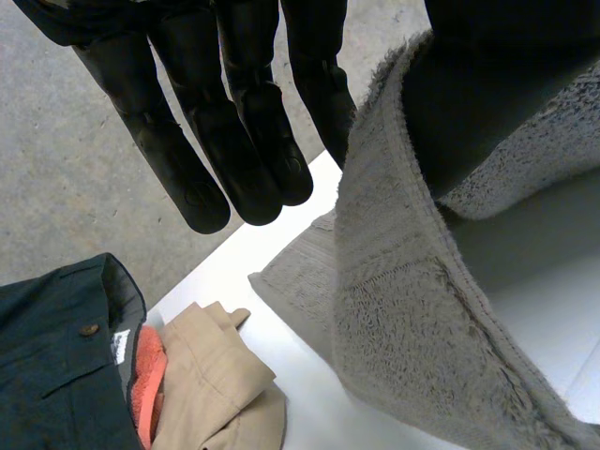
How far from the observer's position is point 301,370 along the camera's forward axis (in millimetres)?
284

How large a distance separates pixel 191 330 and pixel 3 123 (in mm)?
395

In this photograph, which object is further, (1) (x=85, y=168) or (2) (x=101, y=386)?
(1) (x=85, y=168)

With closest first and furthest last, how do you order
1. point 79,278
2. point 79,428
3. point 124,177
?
point 79,428 < point 79,278 < point 124,177

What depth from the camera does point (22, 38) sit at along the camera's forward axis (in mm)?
474

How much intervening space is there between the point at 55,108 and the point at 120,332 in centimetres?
34.0

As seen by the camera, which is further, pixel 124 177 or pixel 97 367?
pixel 124 177

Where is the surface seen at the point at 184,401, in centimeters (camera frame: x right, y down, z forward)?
(-8.5, 12.7, 26.7)

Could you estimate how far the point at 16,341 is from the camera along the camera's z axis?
353 mm

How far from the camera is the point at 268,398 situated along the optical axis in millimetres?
255

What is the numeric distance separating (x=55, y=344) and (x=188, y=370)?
0.148 meters

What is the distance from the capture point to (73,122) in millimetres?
514

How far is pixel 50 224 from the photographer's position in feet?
1.704

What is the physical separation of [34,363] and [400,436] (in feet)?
1.032

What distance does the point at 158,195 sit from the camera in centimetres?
58.4

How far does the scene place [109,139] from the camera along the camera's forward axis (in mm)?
538

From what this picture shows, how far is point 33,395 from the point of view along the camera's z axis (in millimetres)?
292

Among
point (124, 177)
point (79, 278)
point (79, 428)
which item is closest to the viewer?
point (79, 428)

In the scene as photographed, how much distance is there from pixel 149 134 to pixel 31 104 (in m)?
0.505

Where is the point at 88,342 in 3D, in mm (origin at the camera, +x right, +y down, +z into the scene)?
(-195, 106, 336)

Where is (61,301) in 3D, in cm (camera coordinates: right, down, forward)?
(-25.1, 7.7, 38.3)

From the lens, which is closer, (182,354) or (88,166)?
(182,354)

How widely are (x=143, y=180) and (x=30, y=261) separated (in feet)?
0.628
